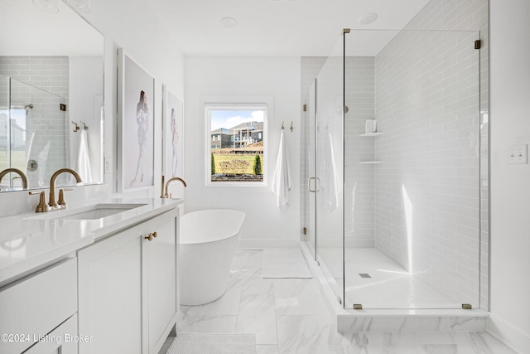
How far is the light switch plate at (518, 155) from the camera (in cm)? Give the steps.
Edges: (506, 153), (528, 153)
True size ~ 12.3 cm
Apparent size = 528 - 506 = 22 px
Focal length ~ 270 px
Depth = focal length * true size / apparent size = 270 * 12.3 / 22 = 151.0 cm
